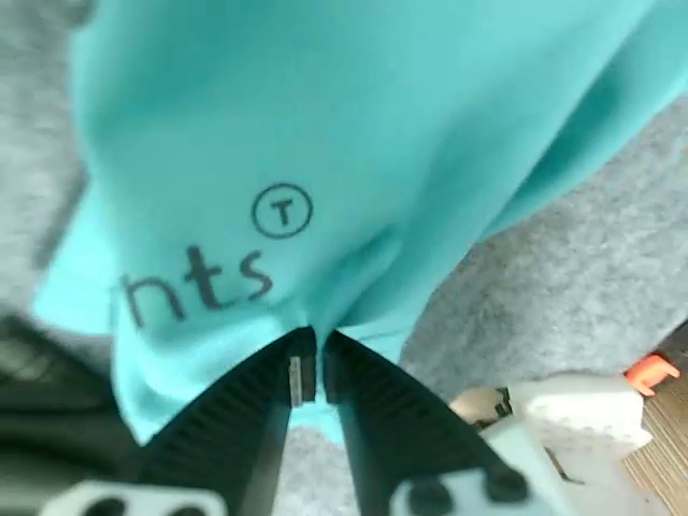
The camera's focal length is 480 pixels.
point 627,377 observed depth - 22.5 centimetres
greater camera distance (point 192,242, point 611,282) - point 611,282
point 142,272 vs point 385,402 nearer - point 385,402
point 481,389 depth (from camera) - 20.9 centimetres
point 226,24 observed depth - 9.9 centimetres
